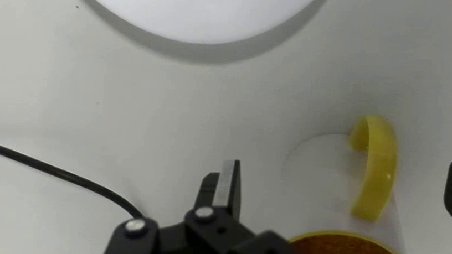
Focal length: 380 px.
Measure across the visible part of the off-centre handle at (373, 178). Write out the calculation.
Real span ~ 6.2 cm
Opposite edges: (372, 115), (374, 221)
Apparent span = sqrt((374 - 372)**2 + (221 - 115)**2) = 106 px
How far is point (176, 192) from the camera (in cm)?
32.5
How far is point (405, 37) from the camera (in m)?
0.228
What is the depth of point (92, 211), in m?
0.353
